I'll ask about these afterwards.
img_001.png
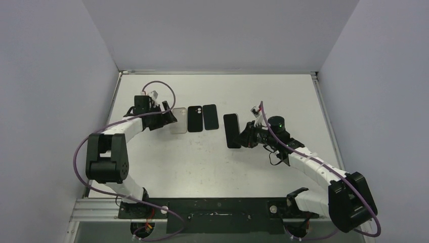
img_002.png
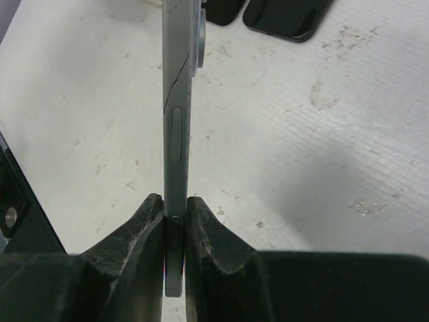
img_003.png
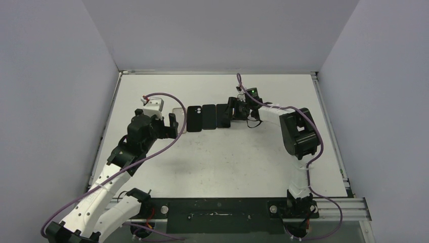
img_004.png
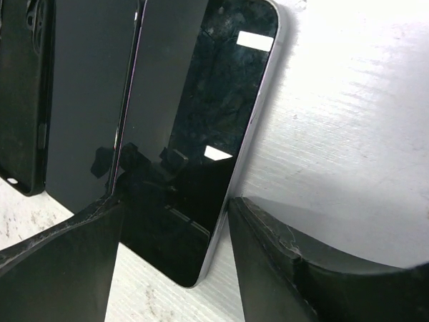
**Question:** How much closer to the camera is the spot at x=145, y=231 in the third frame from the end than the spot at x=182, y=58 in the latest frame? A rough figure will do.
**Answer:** 51 mm

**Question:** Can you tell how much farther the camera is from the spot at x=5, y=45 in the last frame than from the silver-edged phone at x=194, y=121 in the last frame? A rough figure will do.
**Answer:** about 70 mm

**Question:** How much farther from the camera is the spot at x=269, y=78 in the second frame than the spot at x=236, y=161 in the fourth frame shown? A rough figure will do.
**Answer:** 137 mm

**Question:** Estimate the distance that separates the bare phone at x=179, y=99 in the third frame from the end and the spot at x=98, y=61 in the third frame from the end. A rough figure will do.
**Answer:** about 365 mm

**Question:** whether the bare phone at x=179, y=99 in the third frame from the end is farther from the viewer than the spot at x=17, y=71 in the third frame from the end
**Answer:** no

